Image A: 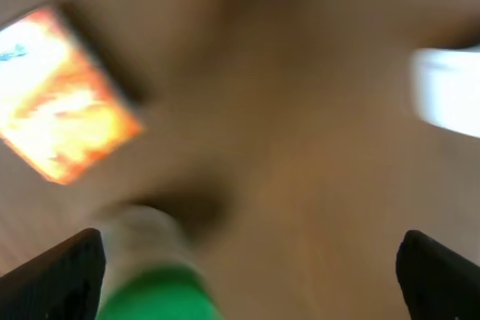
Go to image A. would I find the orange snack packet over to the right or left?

Left

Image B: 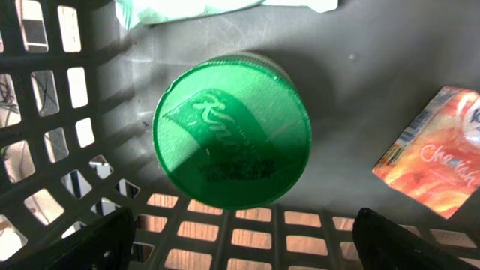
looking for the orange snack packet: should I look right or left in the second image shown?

Right

